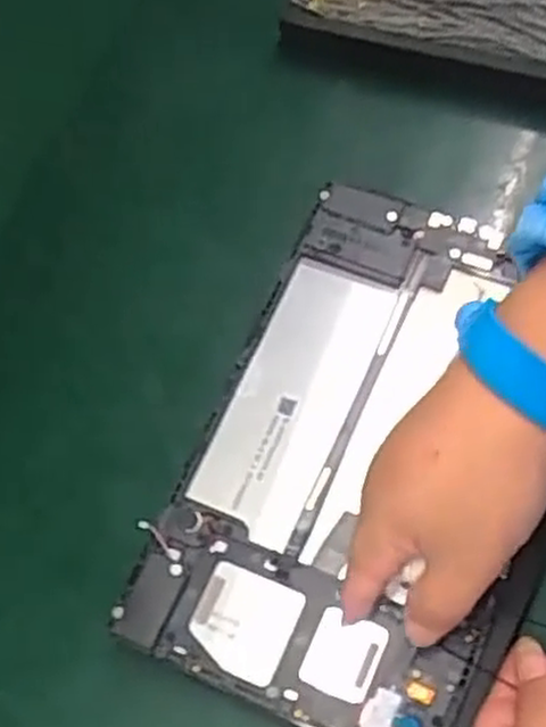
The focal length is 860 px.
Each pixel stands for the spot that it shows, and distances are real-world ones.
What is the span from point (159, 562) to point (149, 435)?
76 millimetres

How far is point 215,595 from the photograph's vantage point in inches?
14.56

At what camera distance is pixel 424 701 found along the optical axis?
33.7 cm

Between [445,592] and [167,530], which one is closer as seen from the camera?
[445,592]

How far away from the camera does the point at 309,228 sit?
1.396 feet

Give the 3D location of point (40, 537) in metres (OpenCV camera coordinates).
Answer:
(-0.111, 0.084, 0.419)

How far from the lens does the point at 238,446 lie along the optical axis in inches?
15.44

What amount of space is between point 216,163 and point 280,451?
0.189m

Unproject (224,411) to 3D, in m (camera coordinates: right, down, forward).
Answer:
(-0.022, 0.023, 0.401)

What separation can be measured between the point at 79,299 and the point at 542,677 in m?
0.294

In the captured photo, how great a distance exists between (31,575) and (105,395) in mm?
93

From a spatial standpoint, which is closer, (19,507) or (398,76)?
(19,507)

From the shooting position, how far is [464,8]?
46.2 centimetres

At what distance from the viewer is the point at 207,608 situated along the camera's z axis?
14.52 inches

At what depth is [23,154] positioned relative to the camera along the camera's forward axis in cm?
51.2

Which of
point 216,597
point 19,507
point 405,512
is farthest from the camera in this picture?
point 19,507

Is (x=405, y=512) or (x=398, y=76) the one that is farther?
(x=398, y=76)

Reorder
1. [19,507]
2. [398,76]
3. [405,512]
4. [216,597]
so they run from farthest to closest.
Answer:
[398,76] > [19,507] > [216,597] > [405,512]

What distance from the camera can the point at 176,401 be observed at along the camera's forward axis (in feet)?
1.426

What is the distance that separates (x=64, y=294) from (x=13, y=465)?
95mm

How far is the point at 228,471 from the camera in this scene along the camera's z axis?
0.389 m

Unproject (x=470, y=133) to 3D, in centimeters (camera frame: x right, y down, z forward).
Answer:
(10.5, -12.1, 46.2)

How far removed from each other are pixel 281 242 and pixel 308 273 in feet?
0.152
